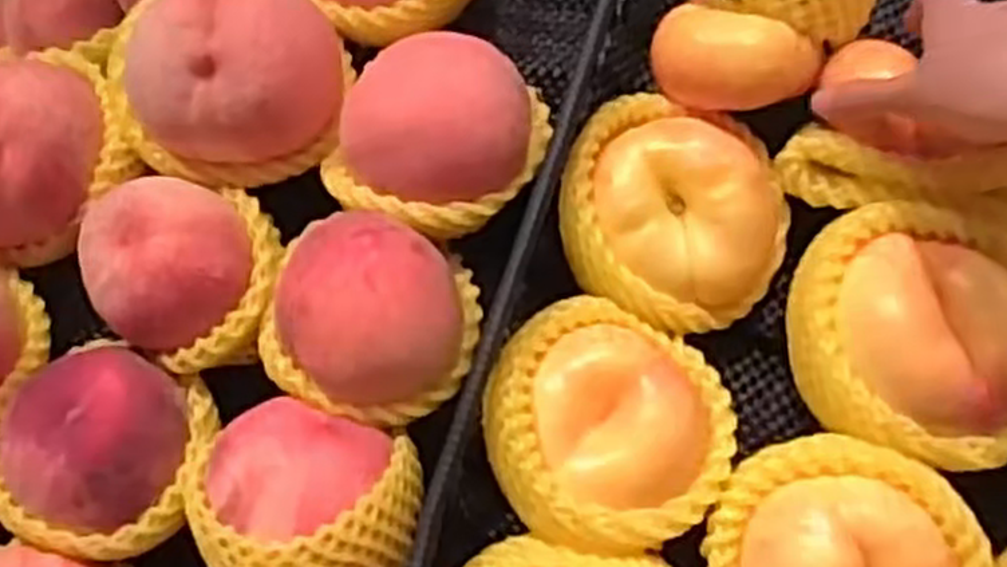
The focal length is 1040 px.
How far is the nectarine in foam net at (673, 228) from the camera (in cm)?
47.6
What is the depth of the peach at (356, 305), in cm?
45.5
